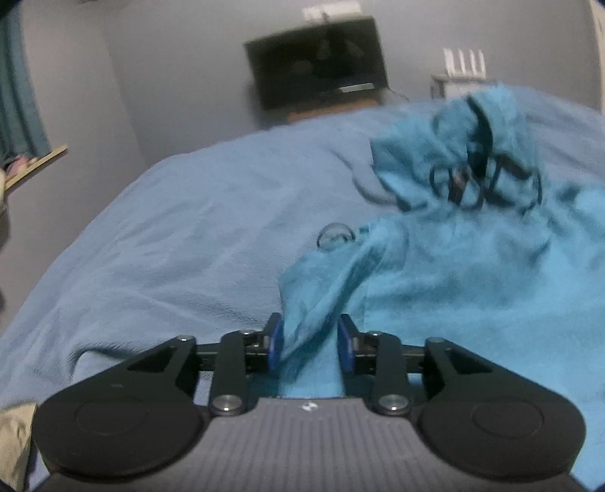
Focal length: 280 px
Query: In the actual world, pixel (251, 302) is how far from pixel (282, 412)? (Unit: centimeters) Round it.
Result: Best guess: 22 cm.
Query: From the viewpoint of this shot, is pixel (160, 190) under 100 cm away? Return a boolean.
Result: true
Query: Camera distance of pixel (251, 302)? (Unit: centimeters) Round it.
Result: Around 27 cm.
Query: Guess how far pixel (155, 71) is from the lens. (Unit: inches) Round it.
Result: Depth: 62 in.
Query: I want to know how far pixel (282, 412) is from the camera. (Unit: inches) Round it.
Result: Approximately 2 in.
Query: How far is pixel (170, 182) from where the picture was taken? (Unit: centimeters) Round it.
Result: Its depth is about 70 cm.
